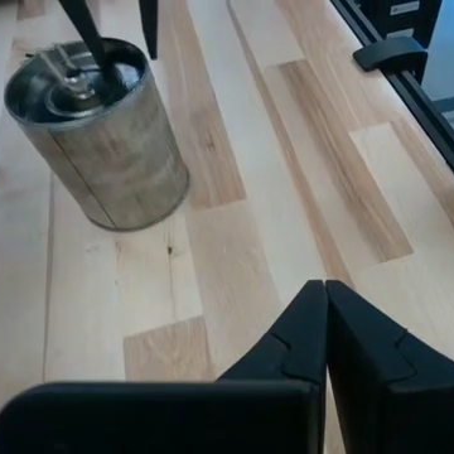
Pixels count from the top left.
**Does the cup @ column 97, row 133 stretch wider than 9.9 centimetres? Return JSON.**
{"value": false}

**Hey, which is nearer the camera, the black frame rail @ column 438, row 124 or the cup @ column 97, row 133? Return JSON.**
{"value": "cup"}

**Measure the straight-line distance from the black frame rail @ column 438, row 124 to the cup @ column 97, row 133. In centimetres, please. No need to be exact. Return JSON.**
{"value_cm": 25}

